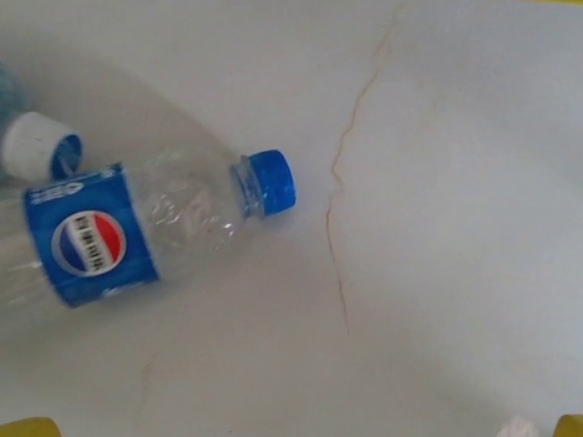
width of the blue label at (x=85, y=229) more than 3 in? no
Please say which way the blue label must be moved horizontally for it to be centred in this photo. right
